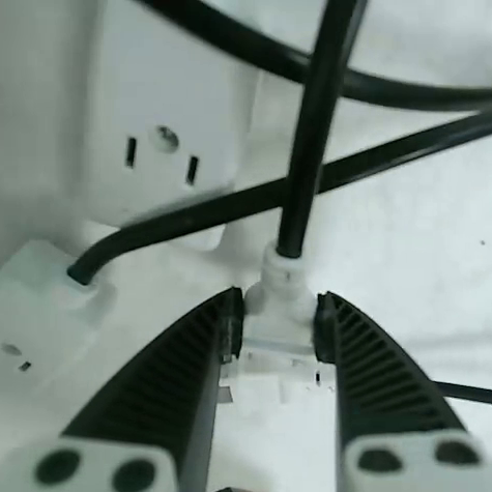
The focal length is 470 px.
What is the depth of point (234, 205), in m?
0.092
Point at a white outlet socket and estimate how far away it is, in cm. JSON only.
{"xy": [172, 100], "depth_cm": 8.2}
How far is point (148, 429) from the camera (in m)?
0.082
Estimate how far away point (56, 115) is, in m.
0.105
